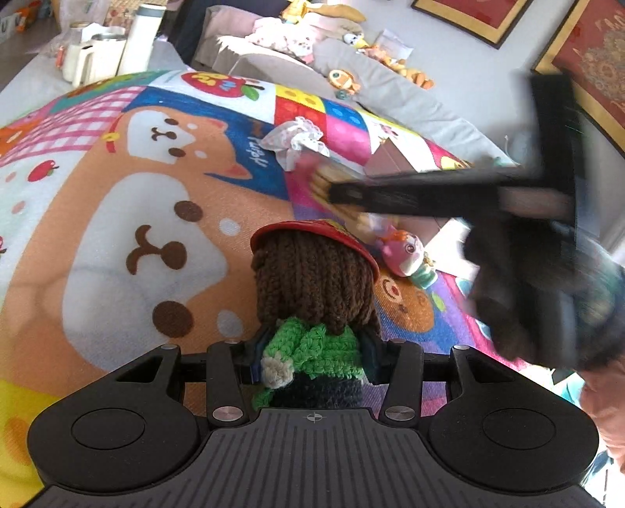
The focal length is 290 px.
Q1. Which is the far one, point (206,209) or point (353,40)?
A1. point (353,40)

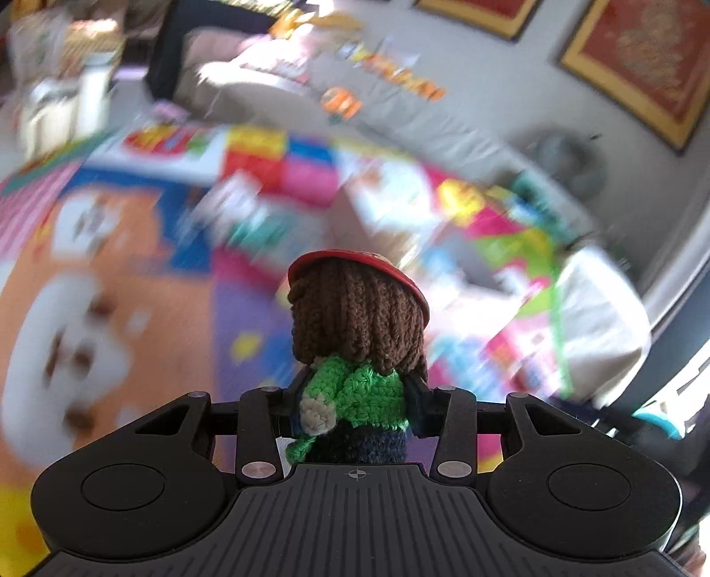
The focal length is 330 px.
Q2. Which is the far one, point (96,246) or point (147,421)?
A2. point (96,246)

